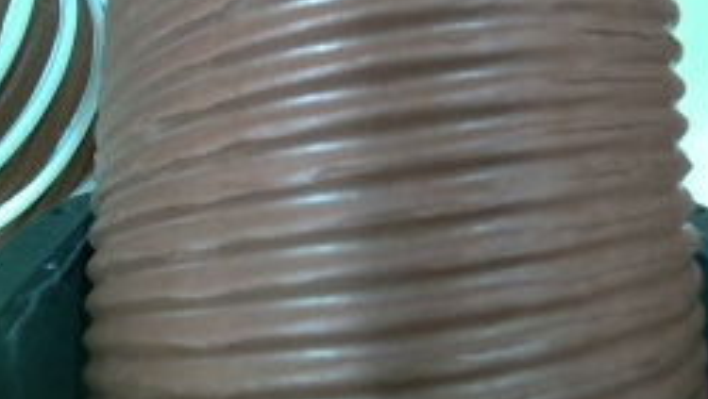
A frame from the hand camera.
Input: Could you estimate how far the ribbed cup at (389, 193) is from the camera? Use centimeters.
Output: 5.3 cm.
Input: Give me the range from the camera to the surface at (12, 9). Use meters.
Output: 0.110 m.
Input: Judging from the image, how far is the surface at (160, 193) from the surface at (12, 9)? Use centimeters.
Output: 7.5 cm.
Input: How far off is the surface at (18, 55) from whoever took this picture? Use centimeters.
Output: 11.3 cm.
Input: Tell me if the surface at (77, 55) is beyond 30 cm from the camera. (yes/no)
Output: No.
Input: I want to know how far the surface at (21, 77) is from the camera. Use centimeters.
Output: 11.5 cm.
